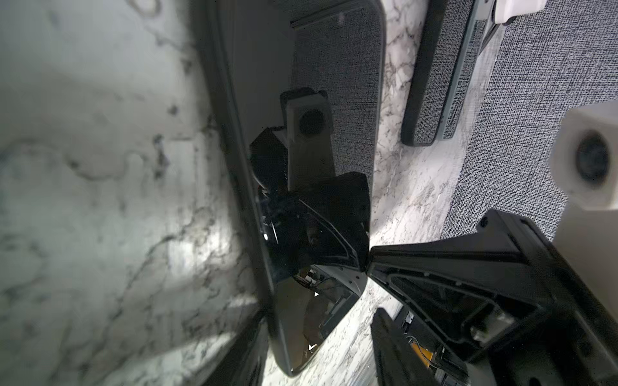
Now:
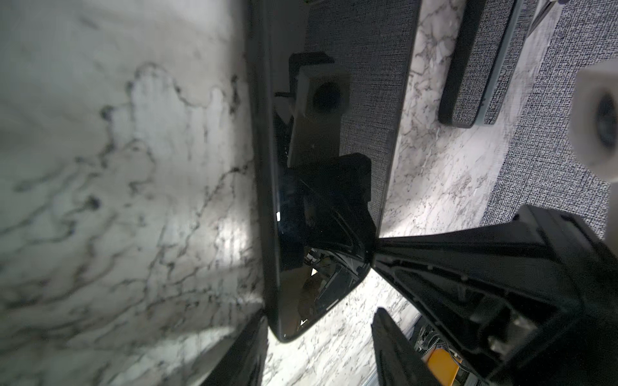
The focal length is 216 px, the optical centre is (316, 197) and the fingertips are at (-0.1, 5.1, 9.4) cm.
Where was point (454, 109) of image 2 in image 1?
[415, 130]
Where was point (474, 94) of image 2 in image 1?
[434, 113]
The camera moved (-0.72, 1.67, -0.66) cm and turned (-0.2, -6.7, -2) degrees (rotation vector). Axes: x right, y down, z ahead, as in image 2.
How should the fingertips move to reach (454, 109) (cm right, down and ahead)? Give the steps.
In image 1: (415, 130)
Lens distortion: small, but non-square pixels can throw off triangulation
Estimated depth ≈ 15.7 cm
Right of the camera ≈ 10.0 cm
Down from the camera ≈ -6.0 cm
From the fingertips = (right, down, depth) - fingertips = (10.0, -6.0, 15.7) - (-0.1, 5.1, 9.4) = (10.1, -11.1, 6.3) cm
Between the fingers? no
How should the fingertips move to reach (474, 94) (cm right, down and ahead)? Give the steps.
In image 1: (434, 113)
Lens distortion: small, but non-square pixels can throw off triangulation
Estimated depth ≈ 17.6 cm
Right of the camera ≈ 12.8 cm
Down from the camera ≈ -7.9 cm
From the fingertips = (right, down, depth) - fingertips = (12.8, -7.9, 17.6) - (-0.1, 5.1, 9.4) = (12.9, -13.0, 8.2) cm
Between the fingers? no
